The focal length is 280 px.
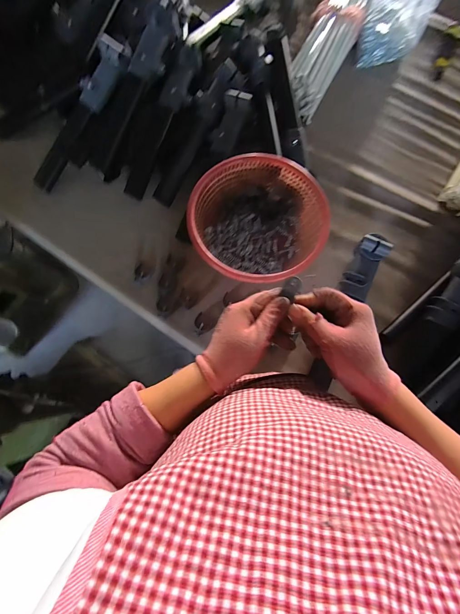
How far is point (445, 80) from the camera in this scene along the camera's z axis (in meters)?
0.807

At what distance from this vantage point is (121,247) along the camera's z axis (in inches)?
26.64

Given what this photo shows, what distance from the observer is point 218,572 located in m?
0.141

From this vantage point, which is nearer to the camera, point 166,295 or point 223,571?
point 223,571

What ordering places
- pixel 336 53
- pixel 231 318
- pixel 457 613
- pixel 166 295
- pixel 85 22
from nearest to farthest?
pixel 457 613 → pixel 231 318 → pixel 166 295 → pixel 85 22 → pixel 336 53

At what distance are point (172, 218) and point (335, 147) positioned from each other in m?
0.525

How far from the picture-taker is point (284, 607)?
131mm

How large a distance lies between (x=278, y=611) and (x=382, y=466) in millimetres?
115

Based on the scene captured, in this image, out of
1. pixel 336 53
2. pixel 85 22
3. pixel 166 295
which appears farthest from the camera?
pixel 336 53

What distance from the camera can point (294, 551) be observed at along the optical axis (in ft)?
0.496

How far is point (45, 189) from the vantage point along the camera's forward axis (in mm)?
699

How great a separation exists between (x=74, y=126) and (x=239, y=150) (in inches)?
16.28

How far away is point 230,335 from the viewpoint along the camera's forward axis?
0.309 metres

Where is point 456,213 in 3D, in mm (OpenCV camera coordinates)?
(573, -238, 707)

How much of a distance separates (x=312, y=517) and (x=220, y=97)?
825 mm

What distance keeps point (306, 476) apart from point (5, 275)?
1460mm

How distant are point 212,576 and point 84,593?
0.191 feet

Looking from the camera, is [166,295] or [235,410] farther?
[166,295]

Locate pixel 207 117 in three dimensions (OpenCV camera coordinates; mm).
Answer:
(-57, -467, 689)

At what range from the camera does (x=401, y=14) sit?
771 millimetres

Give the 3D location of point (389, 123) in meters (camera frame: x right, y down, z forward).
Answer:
(0.450, -0.517, 0.789)

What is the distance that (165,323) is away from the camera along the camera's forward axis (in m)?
0.633

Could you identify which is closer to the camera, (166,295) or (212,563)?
(212,563)
